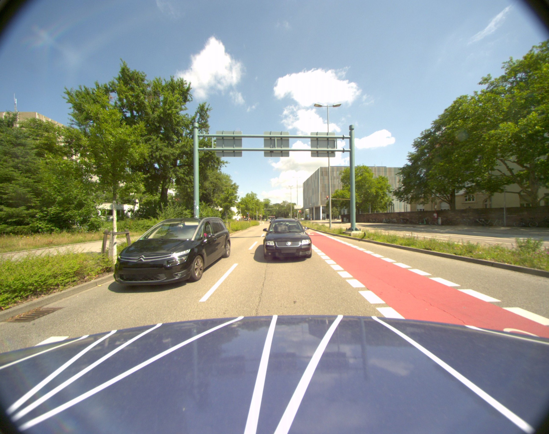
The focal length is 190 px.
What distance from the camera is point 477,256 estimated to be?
6588 millimetres

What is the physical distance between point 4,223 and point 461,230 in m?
37.6

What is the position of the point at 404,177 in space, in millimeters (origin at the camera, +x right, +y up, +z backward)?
(20766, 6684, -31118)

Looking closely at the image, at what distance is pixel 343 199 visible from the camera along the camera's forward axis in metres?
49.5

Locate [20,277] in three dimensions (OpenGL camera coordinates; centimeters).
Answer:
(-511, -118, -386)

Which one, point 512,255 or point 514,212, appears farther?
point 514,212

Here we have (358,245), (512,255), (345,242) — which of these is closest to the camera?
(512,255)

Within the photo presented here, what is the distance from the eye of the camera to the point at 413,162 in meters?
30.2

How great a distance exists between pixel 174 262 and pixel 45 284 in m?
2.61

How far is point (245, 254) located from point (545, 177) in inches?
1460

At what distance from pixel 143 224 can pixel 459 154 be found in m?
34.0

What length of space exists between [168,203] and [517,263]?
25.2 m

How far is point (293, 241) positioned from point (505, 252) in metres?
7.18

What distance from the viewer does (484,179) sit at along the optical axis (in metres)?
21.3

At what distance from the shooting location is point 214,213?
114ft

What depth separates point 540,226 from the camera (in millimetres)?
19425

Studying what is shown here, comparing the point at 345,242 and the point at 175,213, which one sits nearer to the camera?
the point at 345,242

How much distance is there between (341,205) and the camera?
52.0m

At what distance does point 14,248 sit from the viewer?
8864 millimetres

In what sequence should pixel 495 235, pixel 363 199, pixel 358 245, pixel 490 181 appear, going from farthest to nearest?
pixel 363 199 > pixel 490 181 > pixel 495 235 > pixel 358 245

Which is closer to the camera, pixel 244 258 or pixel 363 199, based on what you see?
pixel 244 258

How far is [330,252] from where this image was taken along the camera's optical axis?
860 cm

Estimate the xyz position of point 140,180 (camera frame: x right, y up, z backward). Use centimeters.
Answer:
(-484, 137, -689)
